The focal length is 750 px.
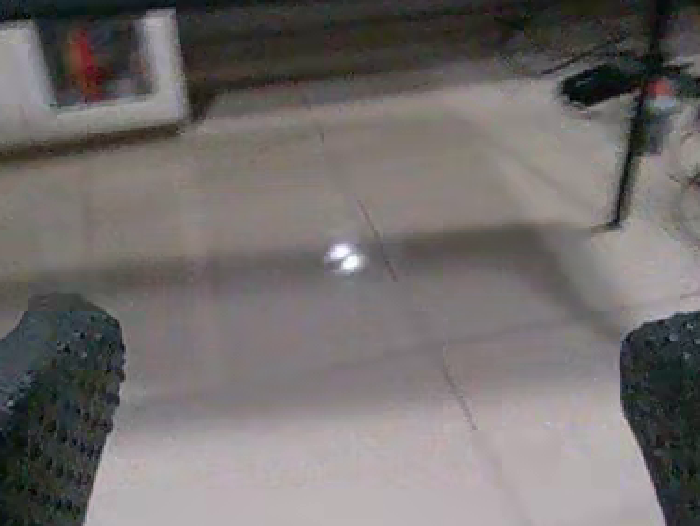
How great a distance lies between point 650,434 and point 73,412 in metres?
0.071

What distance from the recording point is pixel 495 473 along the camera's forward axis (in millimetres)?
998

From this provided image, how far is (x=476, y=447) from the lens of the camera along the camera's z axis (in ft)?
3.389

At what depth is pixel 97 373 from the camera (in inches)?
3.52

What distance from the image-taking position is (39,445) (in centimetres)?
7.4

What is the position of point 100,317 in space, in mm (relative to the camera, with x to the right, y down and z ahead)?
(-31, 7, 93)

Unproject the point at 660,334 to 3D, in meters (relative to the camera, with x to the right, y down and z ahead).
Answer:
(0.039, 0.009, 0.095)

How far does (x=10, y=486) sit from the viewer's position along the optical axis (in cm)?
6.7

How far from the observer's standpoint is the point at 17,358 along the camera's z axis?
7.6cm

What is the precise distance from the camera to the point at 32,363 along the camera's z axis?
75mm

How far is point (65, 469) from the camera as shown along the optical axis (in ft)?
0.263
